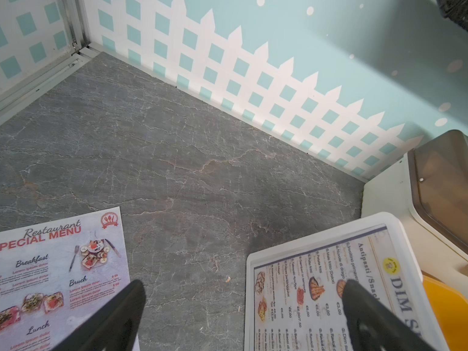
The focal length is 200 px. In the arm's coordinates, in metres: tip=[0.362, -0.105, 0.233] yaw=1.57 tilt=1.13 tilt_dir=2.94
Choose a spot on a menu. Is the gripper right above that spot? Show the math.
Menu: pixel (52, 269)
Going straight down, the gripper lands at: (174, 316)
Error right in the picture ~ -0.148 m
Error up in the picture ~ 0.041 m
Picture right, in the arm's axes = (cos(yaw), sin(yaw)) = (cos(1.57), sin(1.57)) = (0.001, 1.000)
Picture up, in the arm's axes = (-sin(yaw), cos(yaw)) = (-1.000, 0.001)
Move = error right * picture right + error up * picture up = -0.148 * (0.001, 1.000) + 0.041 * (-1.000, 0.001) = (-0.041, -0.148) m
Goal = tip + move = (0.362, -0.105) + (-0.041, -0.148) = (0.321, -0.253) m
Distance to move = sqrt((-0.041)**2 + (-0.148)**2) = 0.154 m
Lined up (within 0.02 m)? 0.154 >= 0.02, so no
